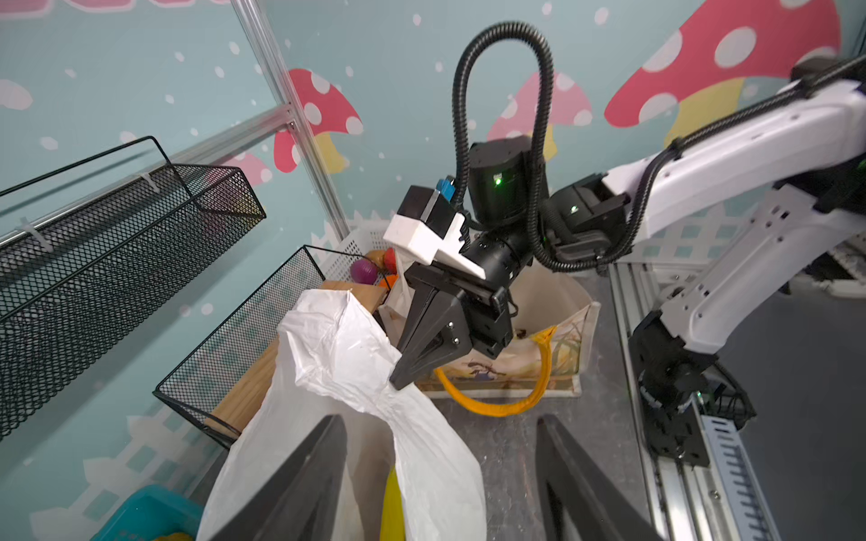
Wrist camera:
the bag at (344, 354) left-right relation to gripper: left
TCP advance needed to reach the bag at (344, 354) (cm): 8.6
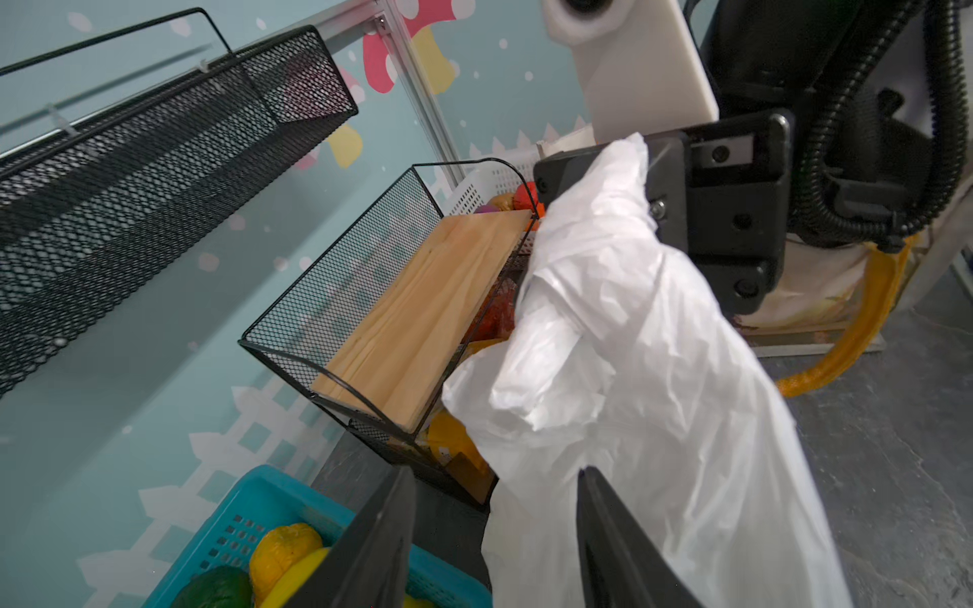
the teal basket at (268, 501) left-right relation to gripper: left
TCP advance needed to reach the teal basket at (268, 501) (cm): 19.4
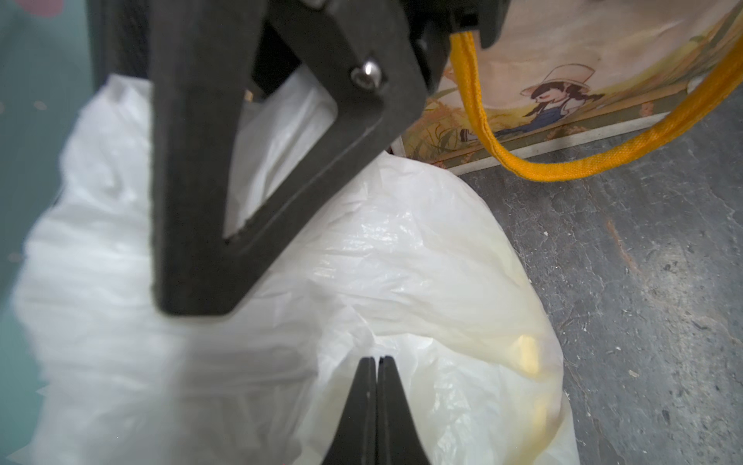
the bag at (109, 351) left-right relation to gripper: left
